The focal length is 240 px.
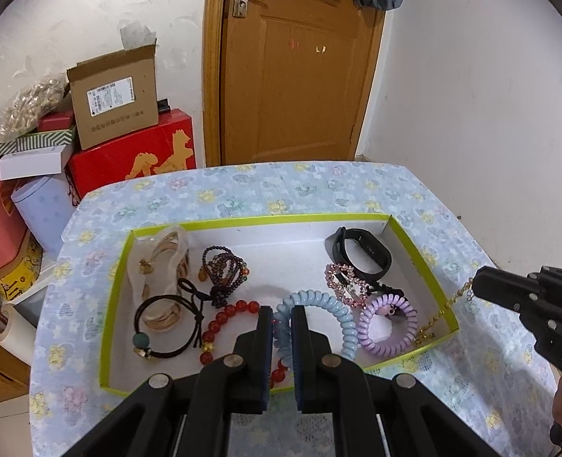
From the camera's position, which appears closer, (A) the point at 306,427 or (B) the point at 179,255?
(A) the point at 306,427

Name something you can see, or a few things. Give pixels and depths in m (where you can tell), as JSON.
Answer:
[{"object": "red bead bracelet", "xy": [221, 322]}, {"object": "blue coil hair tie", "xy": [340, 314]}, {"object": "gold chain", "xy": [440, 314]}, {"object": "purple coil tie", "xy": [395, 326]}, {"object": "tape roll", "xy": [4, 329]}, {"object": "black wristband", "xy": [363, 251], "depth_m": 0.254}]

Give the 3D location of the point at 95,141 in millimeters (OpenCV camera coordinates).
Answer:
(-509, -254, 496)

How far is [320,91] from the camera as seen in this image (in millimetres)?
993

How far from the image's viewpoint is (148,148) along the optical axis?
0.61 m

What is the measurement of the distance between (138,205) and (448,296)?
396mm

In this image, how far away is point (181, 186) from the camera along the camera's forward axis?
1.049ft

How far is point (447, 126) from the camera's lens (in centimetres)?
92.3

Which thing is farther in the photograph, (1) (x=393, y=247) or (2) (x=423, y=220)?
(2) (x=423, y=220)

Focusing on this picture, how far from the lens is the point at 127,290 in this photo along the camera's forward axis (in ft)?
0.58

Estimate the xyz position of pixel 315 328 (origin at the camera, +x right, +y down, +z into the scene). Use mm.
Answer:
(28, 80, 183)

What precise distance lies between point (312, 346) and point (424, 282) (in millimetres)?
175

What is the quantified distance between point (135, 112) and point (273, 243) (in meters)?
0.60

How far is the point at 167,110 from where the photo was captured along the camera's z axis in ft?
2.28

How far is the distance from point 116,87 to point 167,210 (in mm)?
491

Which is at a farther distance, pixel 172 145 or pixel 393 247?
pixel 172 145

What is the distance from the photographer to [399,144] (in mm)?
1219

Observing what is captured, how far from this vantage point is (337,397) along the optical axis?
0.197 feet
